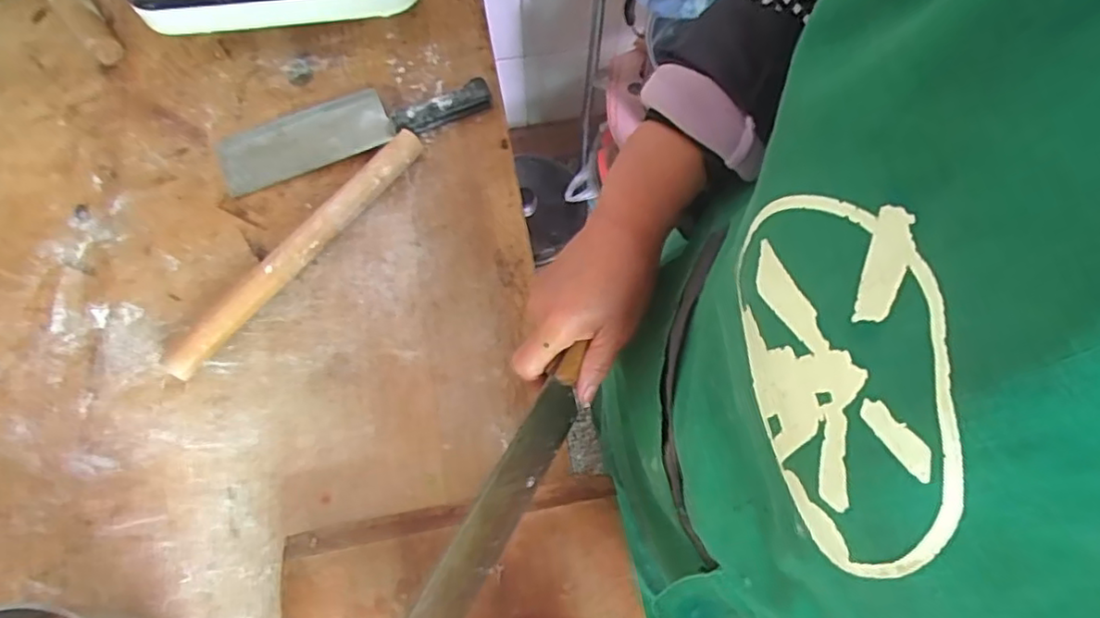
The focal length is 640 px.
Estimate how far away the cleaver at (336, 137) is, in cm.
62.5
